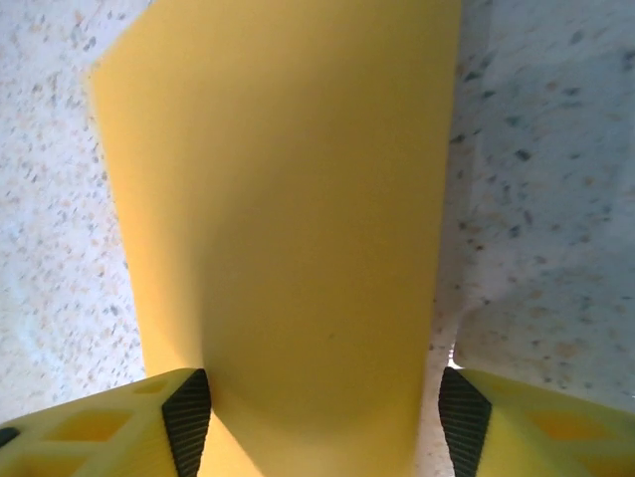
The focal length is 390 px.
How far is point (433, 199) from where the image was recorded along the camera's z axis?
0.267 feet

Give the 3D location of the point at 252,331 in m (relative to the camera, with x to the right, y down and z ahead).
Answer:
(-0.014, 0.020, 0.086)

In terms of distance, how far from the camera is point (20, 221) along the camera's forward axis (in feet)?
0.60

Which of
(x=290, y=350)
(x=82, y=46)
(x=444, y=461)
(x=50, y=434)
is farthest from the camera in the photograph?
(x=82, y=46)

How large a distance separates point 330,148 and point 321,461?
0.244 feet

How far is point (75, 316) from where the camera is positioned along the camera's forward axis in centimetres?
18.3

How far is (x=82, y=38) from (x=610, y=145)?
158 millimetres

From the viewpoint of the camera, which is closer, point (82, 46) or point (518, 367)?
point (518, 367)

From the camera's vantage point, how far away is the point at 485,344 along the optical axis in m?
0.10

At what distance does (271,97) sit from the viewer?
0.07 metres

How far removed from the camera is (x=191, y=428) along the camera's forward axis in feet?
0.27

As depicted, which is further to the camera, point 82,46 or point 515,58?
point 82,46

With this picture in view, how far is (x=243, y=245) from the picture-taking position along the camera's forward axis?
0.08m

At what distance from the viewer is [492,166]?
0.09m

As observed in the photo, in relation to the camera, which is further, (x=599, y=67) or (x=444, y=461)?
(x=444, y=461)

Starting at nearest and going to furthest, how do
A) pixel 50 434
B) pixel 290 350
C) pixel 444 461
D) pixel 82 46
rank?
1. pixel 50 434
2. pixel 290 350
3. pixel 444 461
4. pixel 82 46

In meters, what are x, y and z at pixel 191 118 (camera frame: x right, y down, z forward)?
(-0.027, -0.026, 0.084)

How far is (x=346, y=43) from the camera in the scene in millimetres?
68

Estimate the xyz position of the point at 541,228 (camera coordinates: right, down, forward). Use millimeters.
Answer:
(49, -2, 84)

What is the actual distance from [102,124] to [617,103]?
0.481 ft

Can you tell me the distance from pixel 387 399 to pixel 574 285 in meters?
0.05

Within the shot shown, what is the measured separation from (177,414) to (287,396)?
0.02 m

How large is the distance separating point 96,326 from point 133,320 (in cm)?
2.9
